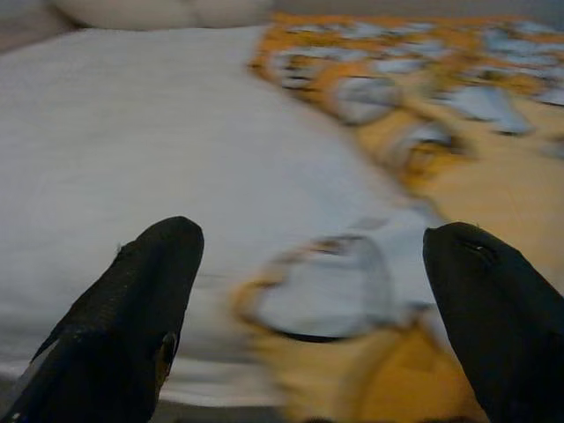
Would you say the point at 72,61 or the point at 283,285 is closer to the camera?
the point at 283,285

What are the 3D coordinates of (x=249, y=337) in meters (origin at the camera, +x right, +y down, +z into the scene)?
(-0.031, 0.110, 0.321)

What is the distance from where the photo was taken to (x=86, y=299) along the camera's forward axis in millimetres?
64

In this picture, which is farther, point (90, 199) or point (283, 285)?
point (90, 199)

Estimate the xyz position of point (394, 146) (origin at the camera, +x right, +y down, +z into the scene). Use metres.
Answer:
(0.129, -0.078, 0.429)

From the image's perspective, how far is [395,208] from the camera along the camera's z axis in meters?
0.349

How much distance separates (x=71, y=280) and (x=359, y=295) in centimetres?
28.2

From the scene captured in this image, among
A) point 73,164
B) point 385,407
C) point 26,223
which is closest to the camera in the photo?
point 385,407

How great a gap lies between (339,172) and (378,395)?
26.4 cm

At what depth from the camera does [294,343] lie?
0.301 meters

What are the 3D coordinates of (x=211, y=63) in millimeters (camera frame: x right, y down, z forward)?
(-177, -358, 869)

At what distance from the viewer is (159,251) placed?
0.077m

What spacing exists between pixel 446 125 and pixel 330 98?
19.5 cm

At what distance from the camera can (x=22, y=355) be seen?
36.1 centimetres

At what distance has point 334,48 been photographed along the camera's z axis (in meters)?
0.892

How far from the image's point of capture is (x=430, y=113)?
432 millimetres

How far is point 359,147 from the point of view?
494 millimetres

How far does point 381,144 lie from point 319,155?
0.085 m

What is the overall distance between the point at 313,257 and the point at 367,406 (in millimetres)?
125

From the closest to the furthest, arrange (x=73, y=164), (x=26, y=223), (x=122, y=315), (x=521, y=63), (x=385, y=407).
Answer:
(x=122, y=315)
(x=385, y=407)
(x=26, y=223)
(x=73, y=164)
(x=521, y=63)

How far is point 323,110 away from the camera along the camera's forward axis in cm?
60.1

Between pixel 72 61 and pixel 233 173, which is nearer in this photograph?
pixel 233 173

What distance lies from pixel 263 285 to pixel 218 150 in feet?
0.870
